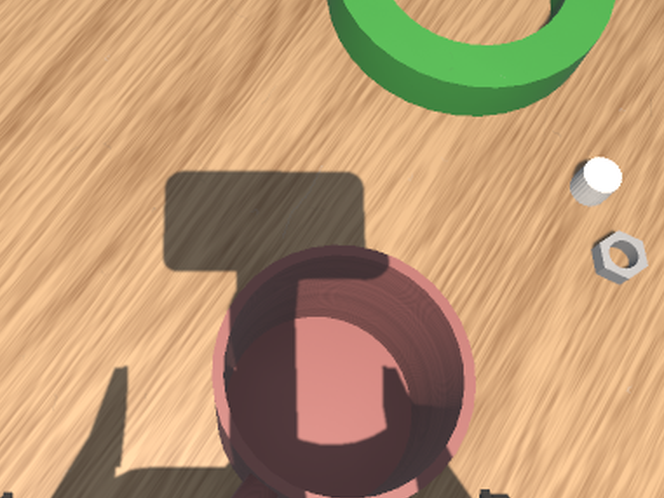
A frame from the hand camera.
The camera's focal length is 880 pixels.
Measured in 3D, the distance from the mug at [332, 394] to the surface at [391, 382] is 21 mm.
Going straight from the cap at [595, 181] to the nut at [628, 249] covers 28 mm.
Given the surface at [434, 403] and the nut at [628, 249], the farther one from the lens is the nut at [628, 249].
